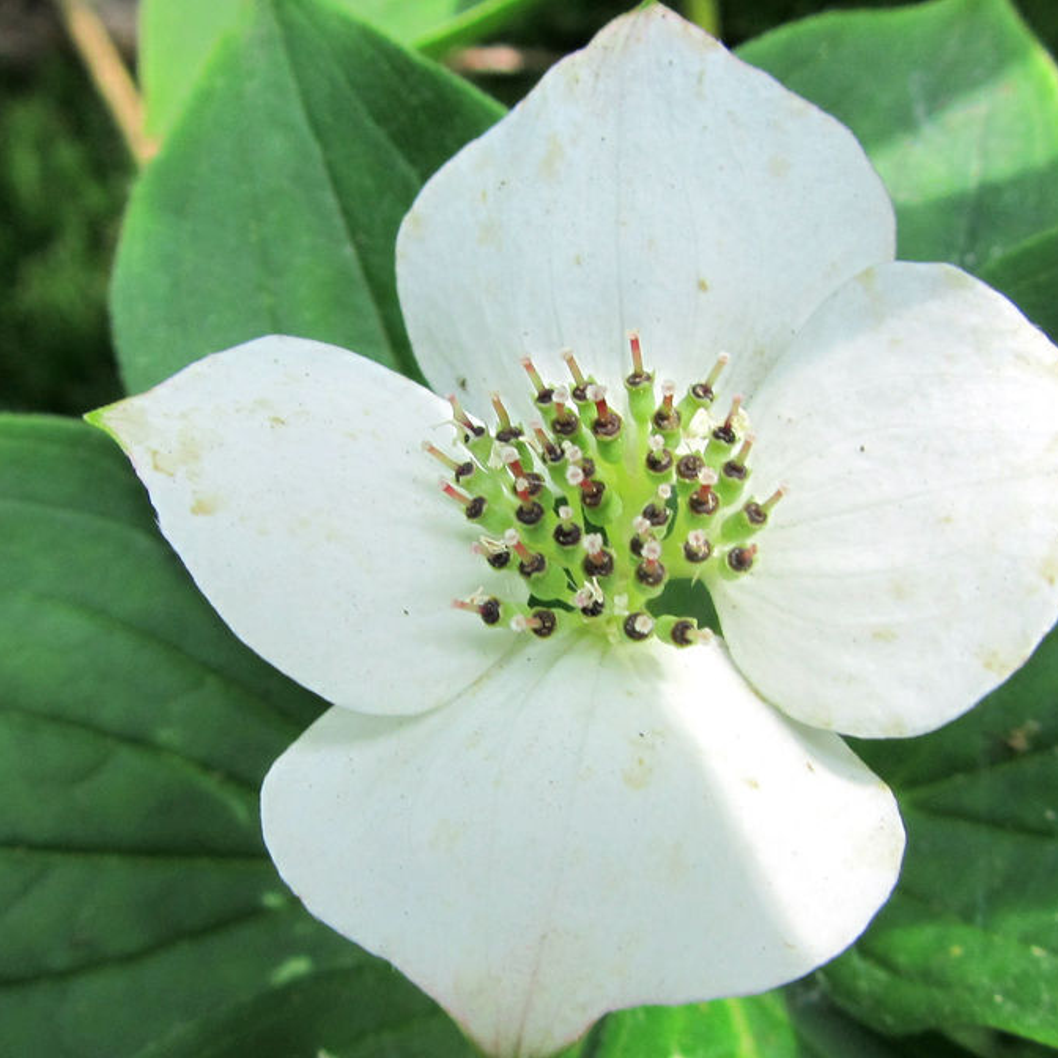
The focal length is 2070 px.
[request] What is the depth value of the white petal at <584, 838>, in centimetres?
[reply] 5.8 centimetres.
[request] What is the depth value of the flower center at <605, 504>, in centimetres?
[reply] 6.4 centimetres.
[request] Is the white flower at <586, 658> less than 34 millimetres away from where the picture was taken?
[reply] No.
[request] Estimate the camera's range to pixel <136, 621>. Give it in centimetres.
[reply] 7.2 centimetres.
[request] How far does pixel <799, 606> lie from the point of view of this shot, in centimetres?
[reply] 6.0 centimetres.
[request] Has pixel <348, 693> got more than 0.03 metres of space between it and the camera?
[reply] Yes.
